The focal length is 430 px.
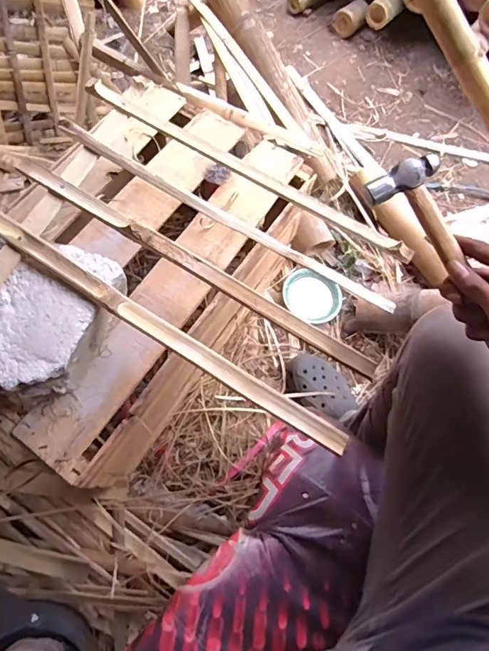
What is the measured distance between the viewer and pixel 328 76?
1244 millimetres

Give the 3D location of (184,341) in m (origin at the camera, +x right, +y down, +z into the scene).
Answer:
(-0.071, 0.016, 0.511)

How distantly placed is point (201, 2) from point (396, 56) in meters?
0.692

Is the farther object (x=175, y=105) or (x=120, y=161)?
(x=175, y=105)

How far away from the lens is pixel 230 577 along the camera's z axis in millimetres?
585

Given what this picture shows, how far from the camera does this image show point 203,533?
80.0cm

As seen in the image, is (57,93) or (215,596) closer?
(215,596)

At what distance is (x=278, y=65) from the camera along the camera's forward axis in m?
0.938

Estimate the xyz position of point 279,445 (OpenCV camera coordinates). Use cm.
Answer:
(5.2, 18.0, 69.4)

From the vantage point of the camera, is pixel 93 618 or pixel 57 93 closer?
pixel 93 618

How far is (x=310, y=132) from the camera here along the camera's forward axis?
3.278 ft

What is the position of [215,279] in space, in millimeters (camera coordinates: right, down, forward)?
(-38, -61, 548)

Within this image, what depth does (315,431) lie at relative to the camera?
51.1 cm

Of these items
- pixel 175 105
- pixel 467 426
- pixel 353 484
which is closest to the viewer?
pixel 467 426

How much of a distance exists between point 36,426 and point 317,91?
3.847 feet

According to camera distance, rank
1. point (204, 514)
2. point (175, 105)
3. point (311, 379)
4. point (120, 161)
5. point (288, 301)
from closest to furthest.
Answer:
point (120, 161) < point (175, 105) < point (204, 514) < point (311, 379) < point (288, 301)

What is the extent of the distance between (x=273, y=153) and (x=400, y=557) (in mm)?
591

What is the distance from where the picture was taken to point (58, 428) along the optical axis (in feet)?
1.817

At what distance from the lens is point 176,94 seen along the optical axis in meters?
0.734

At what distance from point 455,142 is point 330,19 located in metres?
0.570

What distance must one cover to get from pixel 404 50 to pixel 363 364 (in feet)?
3.961

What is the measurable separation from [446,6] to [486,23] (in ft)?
1.667

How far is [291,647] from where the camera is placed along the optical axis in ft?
1.871
